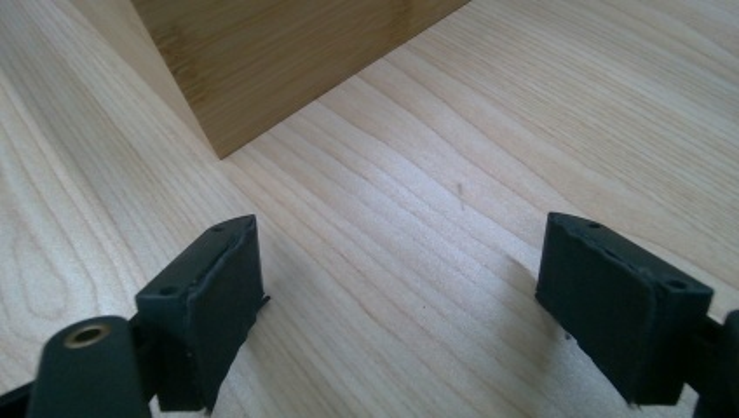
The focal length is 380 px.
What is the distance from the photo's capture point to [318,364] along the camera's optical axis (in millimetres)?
93

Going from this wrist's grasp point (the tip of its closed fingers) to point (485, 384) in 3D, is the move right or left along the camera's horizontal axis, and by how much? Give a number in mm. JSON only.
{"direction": "right", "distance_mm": 19}

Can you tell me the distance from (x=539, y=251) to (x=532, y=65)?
7.9cm

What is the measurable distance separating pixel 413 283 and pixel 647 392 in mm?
54

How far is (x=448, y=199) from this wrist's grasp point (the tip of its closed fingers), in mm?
19

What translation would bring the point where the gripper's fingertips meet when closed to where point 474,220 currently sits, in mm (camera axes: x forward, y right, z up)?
(0, 23, 3)

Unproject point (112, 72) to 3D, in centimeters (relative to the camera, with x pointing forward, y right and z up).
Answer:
(14.4, -9.8, 5.2)

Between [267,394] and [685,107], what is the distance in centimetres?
16.6

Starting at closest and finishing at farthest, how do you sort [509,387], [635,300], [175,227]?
[635,300], [509,387], [175,227]

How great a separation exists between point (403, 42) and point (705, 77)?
0.12 m

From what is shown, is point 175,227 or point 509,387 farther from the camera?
point 175,227

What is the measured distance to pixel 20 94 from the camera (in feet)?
0.45

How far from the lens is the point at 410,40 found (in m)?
0.15

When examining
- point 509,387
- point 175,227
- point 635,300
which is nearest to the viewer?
point 635,300

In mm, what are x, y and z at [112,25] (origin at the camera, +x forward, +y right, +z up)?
(117, -80, 57)

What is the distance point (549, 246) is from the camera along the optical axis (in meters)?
0.08

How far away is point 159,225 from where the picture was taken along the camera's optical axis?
4.39 inches

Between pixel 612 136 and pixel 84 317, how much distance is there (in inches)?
6.64

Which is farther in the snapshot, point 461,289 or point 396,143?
point 396,143

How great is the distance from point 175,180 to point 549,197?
117mm

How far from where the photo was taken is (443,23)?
0.520 feet

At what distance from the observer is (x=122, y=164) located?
0.12 metres

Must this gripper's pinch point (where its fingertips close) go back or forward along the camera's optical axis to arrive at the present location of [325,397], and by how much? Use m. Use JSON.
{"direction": "back", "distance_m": 0.023}

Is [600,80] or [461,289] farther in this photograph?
[600,80]

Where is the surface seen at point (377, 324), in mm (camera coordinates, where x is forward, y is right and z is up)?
(97, 2, -30)

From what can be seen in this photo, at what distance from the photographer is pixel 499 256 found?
10.7 cm

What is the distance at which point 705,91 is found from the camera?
0.14 metres
